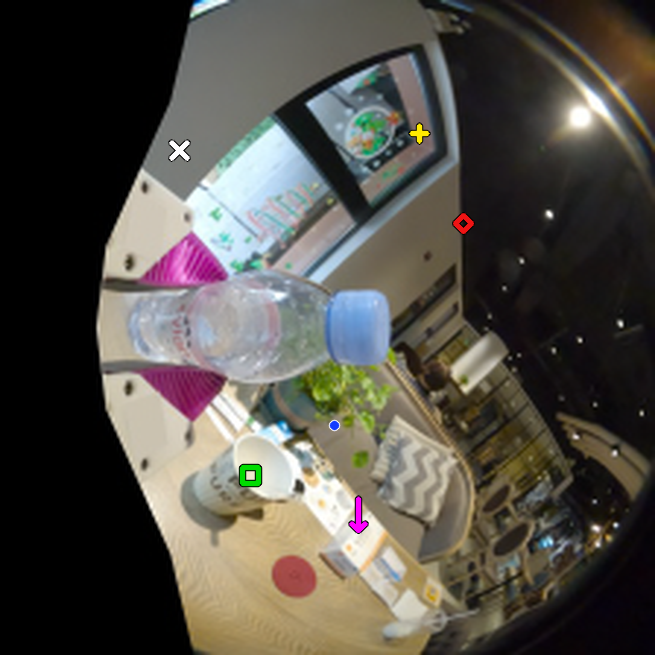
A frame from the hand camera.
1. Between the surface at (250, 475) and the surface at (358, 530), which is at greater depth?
The surface at (358, 530)
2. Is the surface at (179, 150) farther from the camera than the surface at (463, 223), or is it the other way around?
The surface at (463, 223)
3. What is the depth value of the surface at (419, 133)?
124.6 centimetres
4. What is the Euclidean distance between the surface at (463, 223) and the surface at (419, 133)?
158.0 centimetres
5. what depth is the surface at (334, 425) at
117.1 centimetres
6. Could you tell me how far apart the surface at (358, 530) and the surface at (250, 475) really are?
26.9 centimetres
